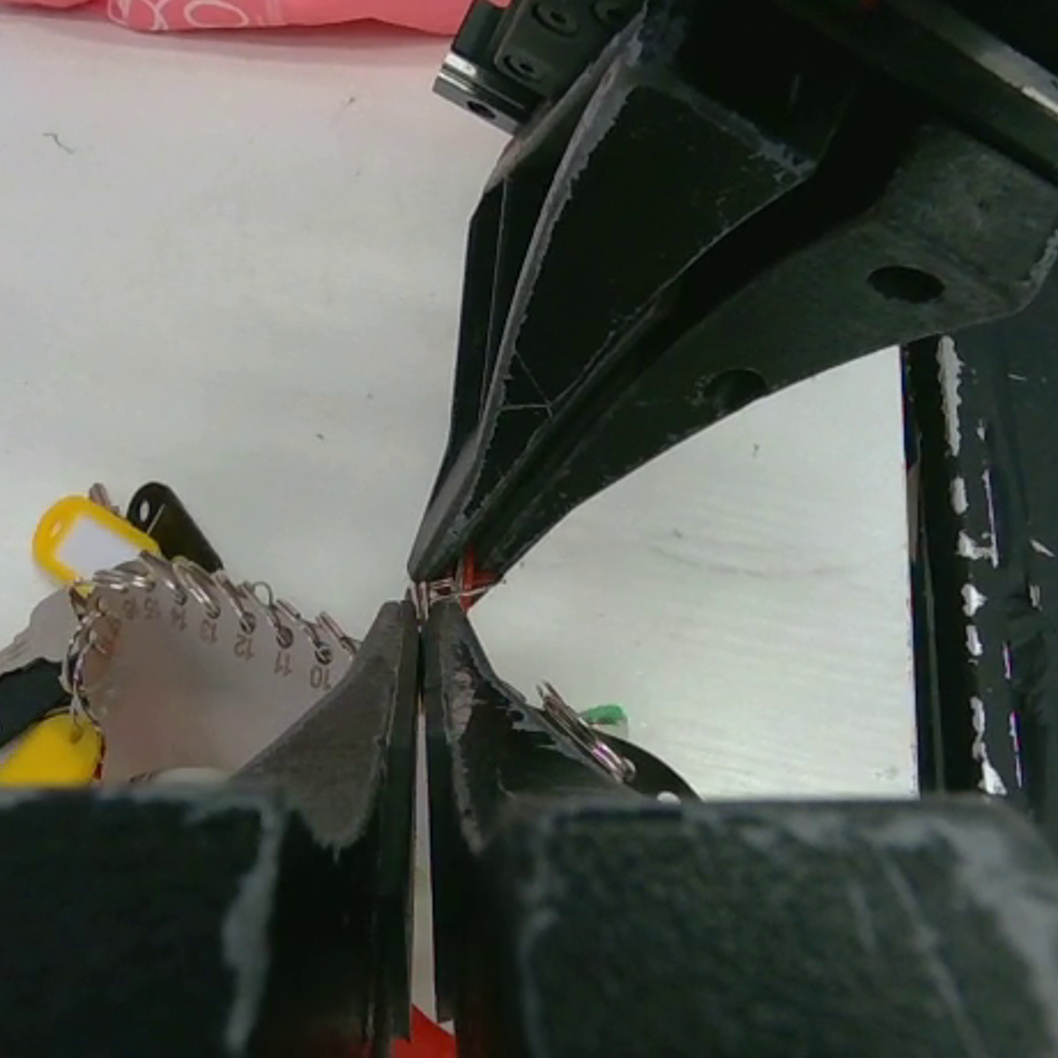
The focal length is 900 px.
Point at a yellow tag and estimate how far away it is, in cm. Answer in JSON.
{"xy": [83, 539], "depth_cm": 24.5}
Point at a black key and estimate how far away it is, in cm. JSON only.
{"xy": [5, 707], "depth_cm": 21.4}
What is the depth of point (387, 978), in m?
0.061
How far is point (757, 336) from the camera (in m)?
0.113
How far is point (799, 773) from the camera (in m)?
0.217
